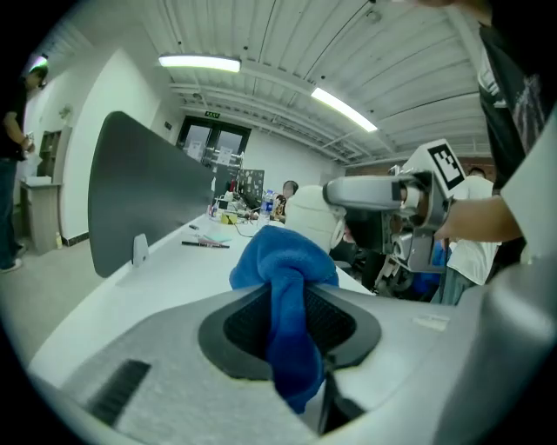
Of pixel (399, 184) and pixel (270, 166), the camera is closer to pixel (399, 184).
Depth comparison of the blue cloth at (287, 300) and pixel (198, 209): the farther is pixel (198, 209).
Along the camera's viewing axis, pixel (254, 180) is 3.8 ft out.
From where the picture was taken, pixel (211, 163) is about 10.1 ft away.
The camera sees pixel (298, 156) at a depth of 11.8 ft.
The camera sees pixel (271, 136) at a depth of 10.8 ft.
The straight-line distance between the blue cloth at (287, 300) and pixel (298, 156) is 13.1 ft.
